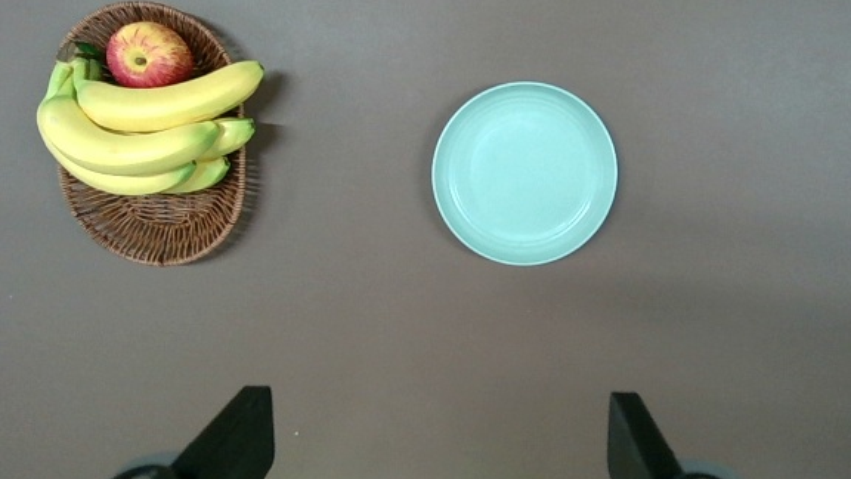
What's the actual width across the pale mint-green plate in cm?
20.1
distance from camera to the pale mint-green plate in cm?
63.7
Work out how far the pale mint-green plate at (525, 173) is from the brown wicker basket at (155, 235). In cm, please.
42.4
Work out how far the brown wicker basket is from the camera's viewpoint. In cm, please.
64.5
